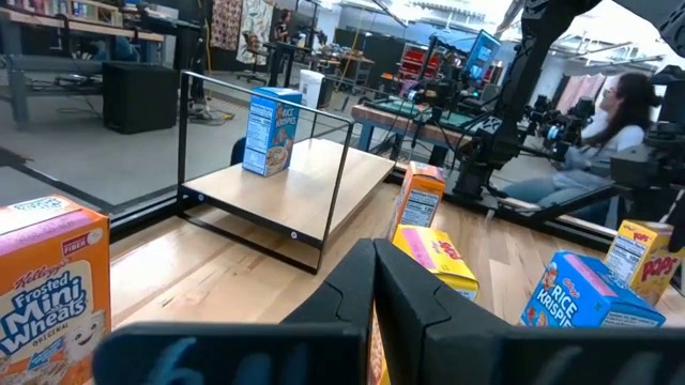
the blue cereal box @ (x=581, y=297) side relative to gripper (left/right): right
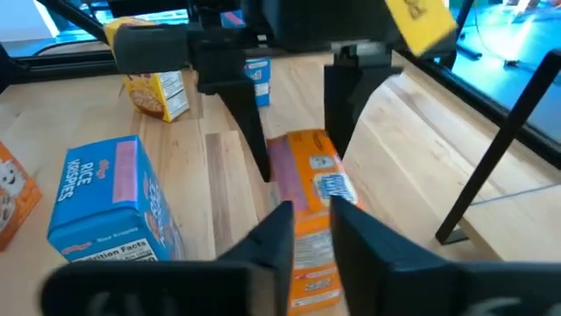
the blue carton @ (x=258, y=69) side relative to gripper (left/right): left
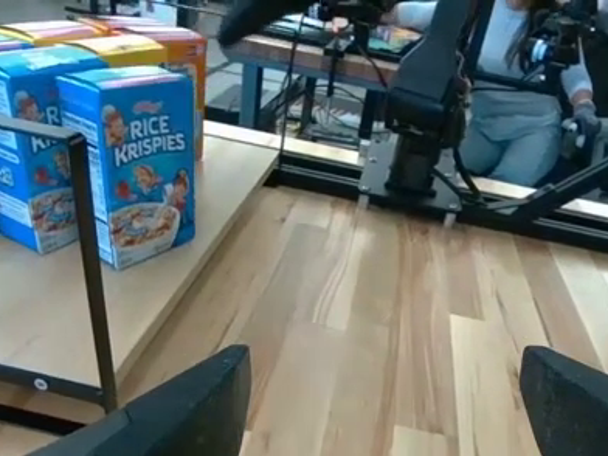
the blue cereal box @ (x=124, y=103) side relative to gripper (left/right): left
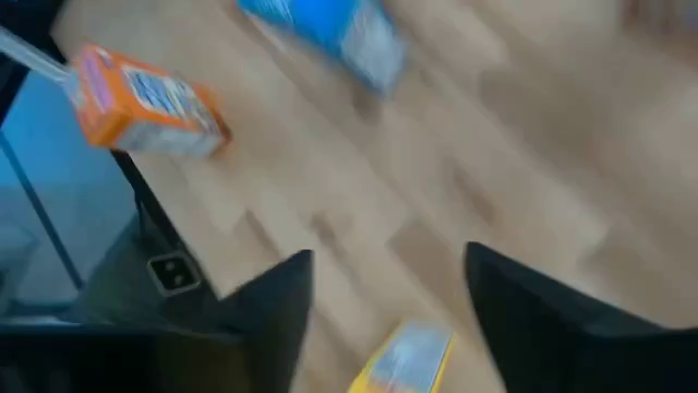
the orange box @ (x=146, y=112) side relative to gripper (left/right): left
